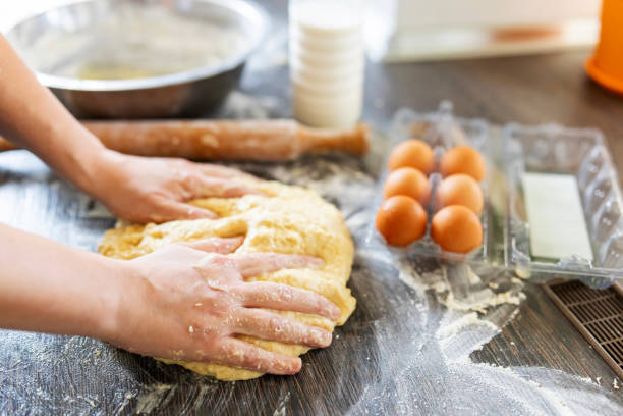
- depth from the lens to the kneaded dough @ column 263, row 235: 0.69m.
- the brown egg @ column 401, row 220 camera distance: 0.71m.
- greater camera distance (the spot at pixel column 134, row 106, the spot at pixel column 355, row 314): The spot at pixel column 134, row 106.
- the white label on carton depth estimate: 0.78m.
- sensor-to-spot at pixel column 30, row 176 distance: 0.83m.
